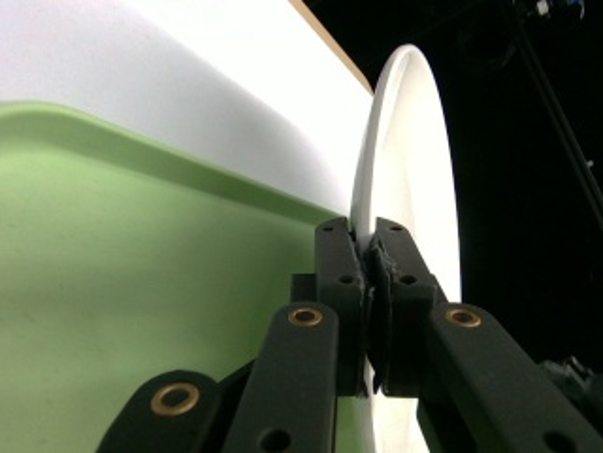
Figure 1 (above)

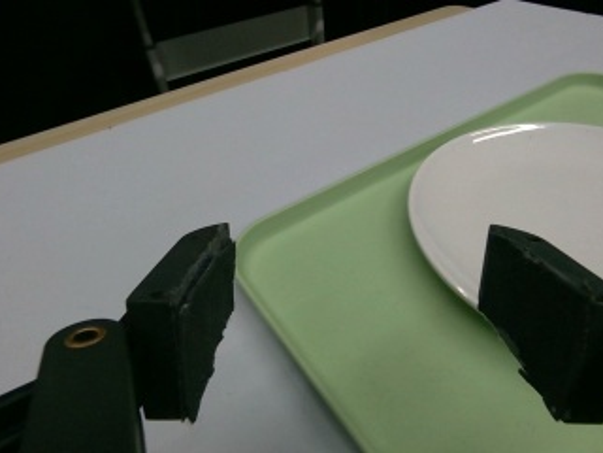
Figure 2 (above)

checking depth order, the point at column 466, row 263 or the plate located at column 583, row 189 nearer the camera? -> the point at column 466, row 263
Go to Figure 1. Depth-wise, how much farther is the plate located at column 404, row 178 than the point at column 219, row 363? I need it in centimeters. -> approximately 7.8 cm
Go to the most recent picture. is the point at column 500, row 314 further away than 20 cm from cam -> no
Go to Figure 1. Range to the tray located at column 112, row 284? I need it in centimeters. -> approximately 13.3 cm
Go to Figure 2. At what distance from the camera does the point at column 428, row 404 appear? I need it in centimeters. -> approximately 17.7 cm
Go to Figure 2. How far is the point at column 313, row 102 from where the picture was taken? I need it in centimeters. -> approximately 40.4 cm
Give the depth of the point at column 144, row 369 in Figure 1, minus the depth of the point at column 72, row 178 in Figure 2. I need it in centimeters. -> -21.3 cm
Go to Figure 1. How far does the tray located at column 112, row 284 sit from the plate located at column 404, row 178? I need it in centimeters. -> approximately 16.6 cm
